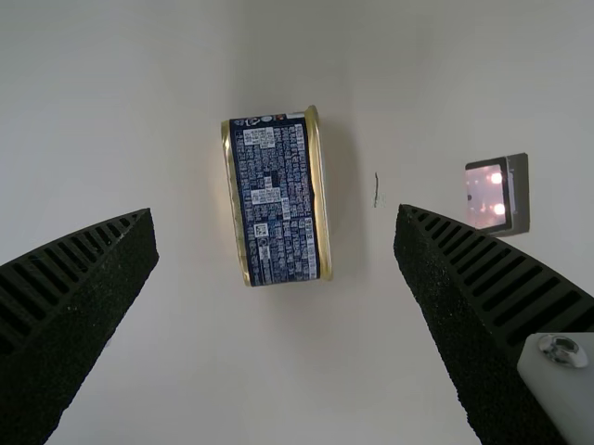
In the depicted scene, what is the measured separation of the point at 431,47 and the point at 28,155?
266 mm

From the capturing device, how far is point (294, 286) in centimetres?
25.9

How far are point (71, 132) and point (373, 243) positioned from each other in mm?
208

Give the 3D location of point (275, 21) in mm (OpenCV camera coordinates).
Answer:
(-14, -126, 227)

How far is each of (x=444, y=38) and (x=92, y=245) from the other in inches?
9.94

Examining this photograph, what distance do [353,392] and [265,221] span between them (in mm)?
170

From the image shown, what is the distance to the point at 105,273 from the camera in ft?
0.31

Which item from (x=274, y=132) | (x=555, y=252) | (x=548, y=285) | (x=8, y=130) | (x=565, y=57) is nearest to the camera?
(x=548, y=285)

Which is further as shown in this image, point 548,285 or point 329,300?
point 329,300

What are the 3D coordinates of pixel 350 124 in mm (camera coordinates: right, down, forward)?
(35, -66, 246)

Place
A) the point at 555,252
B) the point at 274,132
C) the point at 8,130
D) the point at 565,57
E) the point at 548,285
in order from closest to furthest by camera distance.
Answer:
the point at 548,285, the point at 274,132, the point at 8,130, the point at 565,57, the point at 555,252

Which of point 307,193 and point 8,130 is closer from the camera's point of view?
point 307,193

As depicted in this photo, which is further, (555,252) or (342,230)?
(555,252)

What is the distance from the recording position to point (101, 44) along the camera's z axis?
0.700 feet

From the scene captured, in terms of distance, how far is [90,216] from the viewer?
228 mm

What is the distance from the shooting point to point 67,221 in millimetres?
226

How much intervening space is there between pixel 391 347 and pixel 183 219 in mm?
181

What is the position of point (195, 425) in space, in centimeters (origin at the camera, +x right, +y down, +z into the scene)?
(-7.5, 15.0, 26.5)

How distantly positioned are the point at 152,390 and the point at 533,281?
0.26 m

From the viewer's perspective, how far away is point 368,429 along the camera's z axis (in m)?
0.29

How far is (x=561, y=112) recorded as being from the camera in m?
0.27

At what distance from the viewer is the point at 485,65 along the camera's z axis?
0.836ft

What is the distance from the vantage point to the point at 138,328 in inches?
9.67
